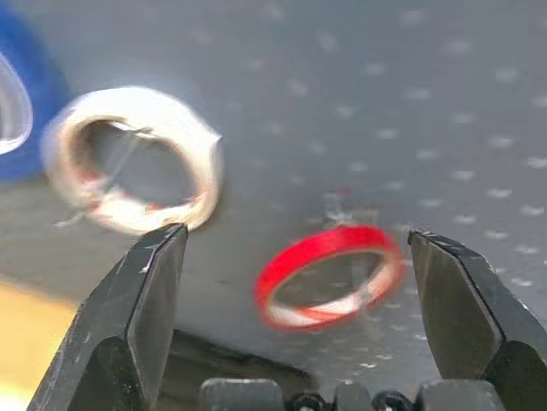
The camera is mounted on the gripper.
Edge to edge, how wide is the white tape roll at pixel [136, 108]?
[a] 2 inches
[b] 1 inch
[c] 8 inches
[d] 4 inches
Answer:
d
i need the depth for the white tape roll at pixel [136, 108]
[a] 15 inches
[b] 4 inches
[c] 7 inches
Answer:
c
